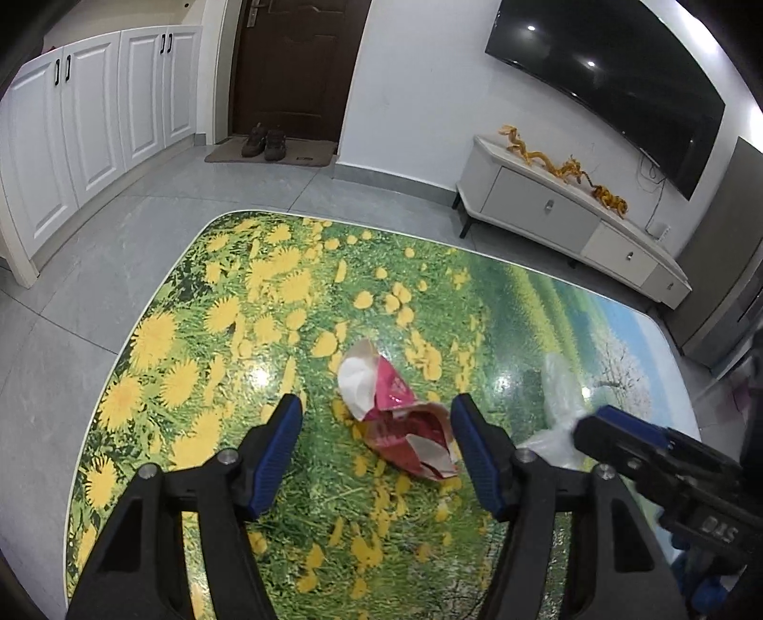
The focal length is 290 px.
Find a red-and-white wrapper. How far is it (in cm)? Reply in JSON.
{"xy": [409, 431], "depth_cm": 11.2}
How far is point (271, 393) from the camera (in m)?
0.138
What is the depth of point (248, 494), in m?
0.062
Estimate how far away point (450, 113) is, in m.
1.043
